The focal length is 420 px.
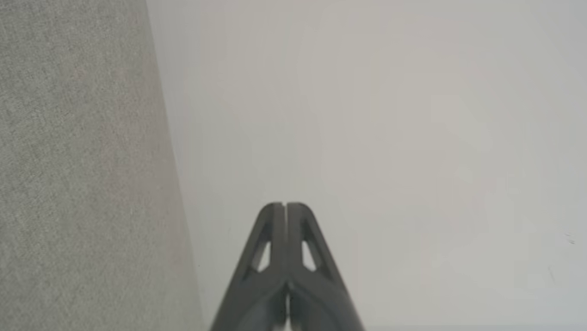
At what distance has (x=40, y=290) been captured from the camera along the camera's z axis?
21.6 centimetres

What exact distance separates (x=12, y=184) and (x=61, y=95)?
0.197 ft

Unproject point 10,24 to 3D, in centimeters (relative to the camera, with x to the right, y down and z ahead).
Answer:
(-13.1, -6.5, 19.0)

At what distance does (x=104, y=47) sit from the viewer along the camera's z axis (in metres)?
0.286

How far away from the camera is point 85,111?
0.257 metres

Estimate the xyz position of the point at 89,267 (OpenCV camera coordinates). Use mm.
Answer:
(-125, 63, 261)

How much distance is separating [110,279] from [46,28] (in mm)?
165

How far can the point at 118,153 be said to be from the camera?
0.302 meters

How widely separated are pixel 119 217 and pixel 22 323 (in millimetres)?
104

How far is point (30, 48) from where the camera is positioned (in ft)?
0.668

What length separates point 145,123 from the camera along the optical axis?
0.352m

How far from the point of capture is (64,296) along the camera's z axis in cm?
23.7

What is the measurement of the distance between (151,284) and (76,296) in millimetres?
117

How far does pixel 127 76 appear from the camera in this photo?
1.059 ft

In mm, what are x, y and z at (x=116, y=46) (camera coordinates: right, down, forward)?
(-129, -87, 303)

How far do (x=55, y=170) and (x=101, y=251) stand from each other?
7.3cm

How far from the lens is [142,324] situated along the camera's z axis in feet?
1.124
